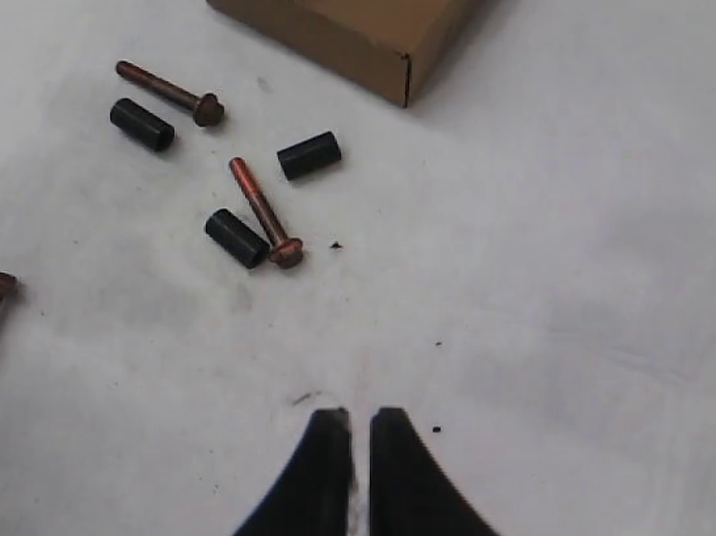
camera to pixel <152, 400> distance pls
A: 34.6 centimeters
B: 65.1 centimeters
C: 230.2 centimeters
D: 122.5 centimeters
A: 34.6 centimeters

camera to pixel <266, 64> longer than camera to pixel <277, 393>?
A: No
B: Yes
B: Yes

How far does the camera sit from pixel <415, 359>?
A: 35.1 centimeters
B: 69.9 centimeters
C: 139.0 centimeters
A: 35.1 centimeters

